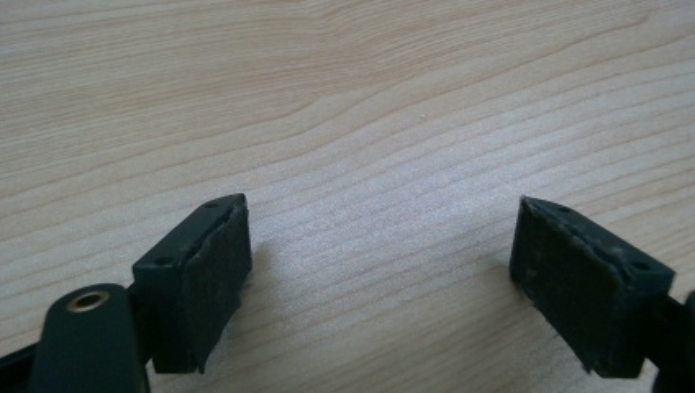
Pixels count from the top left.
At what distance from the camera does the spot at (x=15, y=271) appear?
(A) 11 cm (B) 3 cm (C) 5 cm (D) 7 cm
(A) 11 cm

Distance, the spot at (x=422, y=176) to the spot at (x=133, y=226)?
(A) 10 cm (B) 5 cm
(A) 10 cm

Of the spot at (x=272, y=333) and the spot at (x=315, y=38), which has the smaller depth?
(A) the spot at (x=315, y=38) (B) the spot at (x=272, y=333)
(B) the spot at (x=272, y=333)

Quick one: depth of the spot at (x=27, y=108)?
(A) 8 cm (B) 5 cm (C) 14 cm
(C) 14 cm

